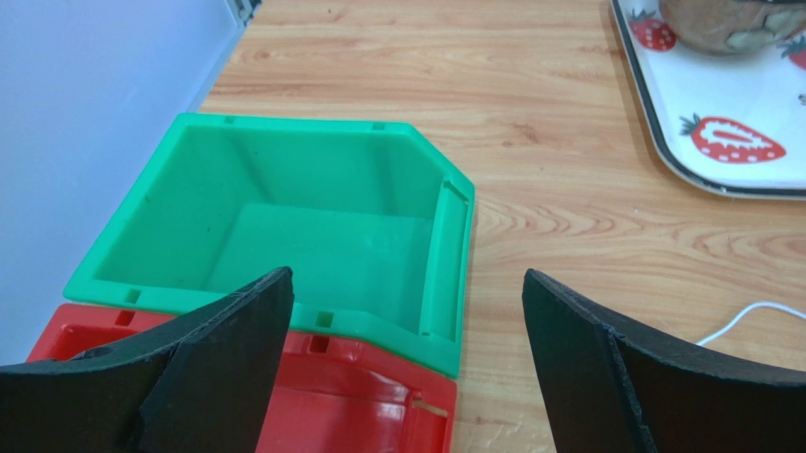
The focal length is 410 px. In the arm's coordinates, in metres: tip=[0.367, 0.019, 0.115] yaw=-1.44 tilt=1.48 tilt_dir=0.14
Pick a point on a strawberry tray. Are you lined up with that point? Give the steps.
Strawberry tray: pixel (723, 102)
Where the gripper would land if lowered straight down: (416, 328)
Offset right in the image ≈ 0.240 m
Offset up in the image ≈ 0.195 m
Image right, in the arm's axes = (cos(yaw), sin(yaw)) = (cos(-1.44), sin(-1.44)) = (0.130, -0.991)
Image up, in the arm's axes = (-sin(yaw), cos(yaw)) = (0.991, 0.130)
Move = offset right · image right + offset up · image up = 0.240 · (0.130, -0.991) + 0.195 · (0.991, 0.130) = (0.224, -0.212) m
Goal = tip + move = (0.367, 0.019) + (0.224, -0.212) = (0.591, -0.193) m
Length of the move = √(0.224² + (-0.212)²) = 0.308 m
Lined up (within 0.02 m)? 0.308 ≥ 0.02, so no
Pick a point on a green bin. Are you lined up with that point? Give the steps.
Green bin: pixel (334, 199)
Where the gripper would land if lowered straight down: (416, 328)
Offset right in the image ≈ -0.058 m
Offset up in the image ≈ 0.105 m
Image right, in the arm's axes = (cos(yaw), sin(yaw)) = (cos(-1.44), sin(-1.44)) = (0.130, -0.991)
Image up, in the arm's axes = (-sin(yaw), cos(yaw)) = (0.991, 0.130)
Move = offset right · image right + offset up · image up = -0.058 · (0.130, -0.991) + 0.105 · (0.991, 0.130) = (0.097, 0.071) m
Goal = tip + move = (0.367, 0.019) + (0.097, 0.071) = (0.464, 0.090) m
Length of the move = √(0.097² + 0.071²) = 0.120 m
Lined up (within 0.02 m)? 0.120 ≥ 0.02, so no
